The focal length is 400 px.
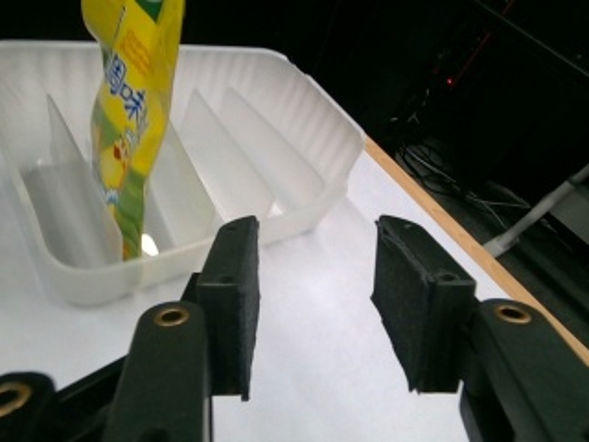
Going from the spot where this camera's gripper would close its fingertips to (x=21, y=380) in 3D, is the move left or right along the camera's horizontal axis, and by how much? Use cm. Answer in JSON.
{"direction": "left", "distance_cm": 4.4}

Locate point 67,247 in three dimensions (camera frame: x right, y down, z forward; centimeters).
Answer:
(-15.0, 1.8, 25.9)

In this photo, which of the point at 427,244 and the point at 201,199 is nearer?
the point at 427,244

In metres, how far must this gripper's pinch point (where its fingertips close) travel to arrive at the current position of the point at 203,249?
0.147

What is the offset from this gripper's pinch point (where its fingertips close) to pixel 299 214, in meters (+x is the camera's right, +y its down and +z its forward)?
(-0.003, -0.011, 0.192)

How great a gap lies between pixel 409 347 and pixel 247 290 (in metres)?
0.035

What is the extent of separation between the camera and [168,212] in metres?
0.300

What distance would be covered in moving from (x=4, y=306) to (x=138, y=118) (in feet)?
0.447

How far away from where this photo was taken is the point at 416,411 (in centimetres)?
27.8

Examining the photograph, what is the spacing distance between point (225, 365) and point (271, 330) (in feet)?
0.686

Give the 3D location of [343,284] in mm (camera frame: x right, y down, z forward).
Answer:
(40, 52, 330)

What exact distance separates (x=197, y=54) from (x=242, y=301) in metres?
0.290

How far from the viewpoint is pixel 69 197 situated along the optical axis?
0.934 ft

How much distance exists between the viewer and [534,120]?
4.658ft

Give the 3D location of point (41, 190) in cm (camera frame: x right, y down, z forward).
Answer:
(-18.1, -2.2, 28.0)

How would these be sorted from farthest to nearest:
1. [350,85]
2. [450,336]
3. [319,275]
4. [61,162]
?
[350,85] → [319,275] → [61,162] → [450,336]

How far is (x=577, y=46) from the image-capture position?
1.318m

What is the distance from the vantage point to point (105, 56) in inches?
8.84

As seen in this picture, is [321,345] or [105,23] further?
[321,345]

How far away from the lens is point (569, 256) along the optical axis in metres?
1.808

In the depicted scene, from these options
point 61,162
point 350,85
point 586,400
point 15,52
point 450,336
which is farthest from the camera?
point 350,85

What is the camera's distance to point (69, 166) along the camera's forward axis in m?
0.268

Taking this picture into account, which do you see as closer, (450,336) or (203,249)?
(450,336)

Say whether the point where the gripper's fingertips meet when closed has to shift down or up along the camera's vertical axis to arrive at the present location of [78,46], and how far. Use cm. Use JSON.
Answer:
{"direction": "up", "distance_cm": 12.1}

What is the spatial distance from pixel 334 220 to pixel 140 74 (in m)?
0.232

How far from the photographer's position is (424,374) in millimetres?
78

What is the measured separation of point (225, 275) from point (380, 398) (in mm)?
241
